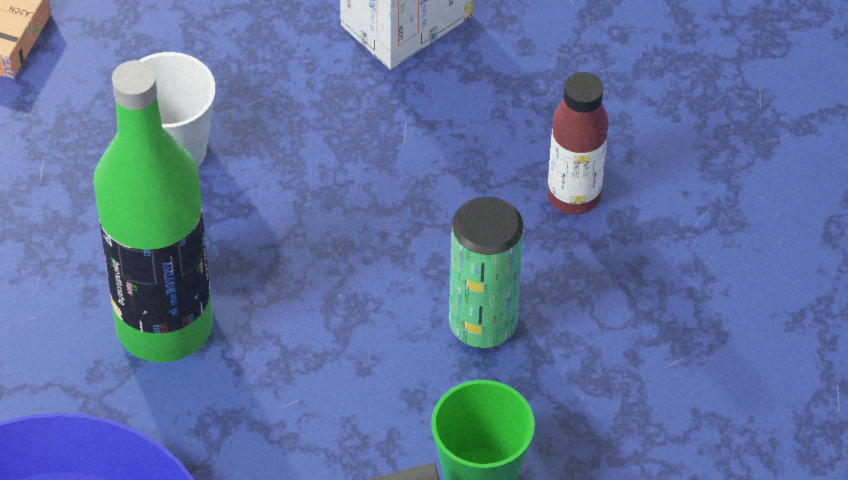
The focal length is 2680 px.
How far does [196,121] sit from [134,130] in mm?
244

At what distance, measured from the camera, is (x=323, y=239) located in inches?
84.25

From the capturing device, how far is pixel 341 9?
225.2 centimetres

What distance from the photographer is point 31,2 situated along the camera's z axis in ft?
7.36

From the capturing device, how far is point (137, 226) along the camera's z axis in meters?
1.93

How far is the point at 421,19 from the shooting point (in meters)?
2.22

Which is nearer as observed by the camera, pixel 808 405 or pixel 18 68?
pixel 808 405

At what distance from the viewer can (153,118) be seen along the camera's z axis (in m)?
1.87

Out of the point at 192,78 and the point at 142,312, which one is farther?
the point at 192,78

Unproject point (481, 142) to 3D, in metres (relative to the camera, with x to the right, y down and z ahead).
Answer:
(0.047, -0.080, 2.199)

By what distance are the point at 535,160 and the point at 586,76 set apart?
0.14m

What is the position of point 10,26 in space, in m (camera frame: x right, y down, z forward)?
(-0.344, -0.177, 2.227)

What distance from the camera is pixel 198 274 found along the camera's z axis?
2008mm

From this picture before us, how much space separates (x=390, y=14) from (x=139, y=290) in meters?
0.35

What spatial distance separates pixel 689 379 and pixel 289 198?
0.36m

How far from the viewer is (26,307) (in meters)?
2.10
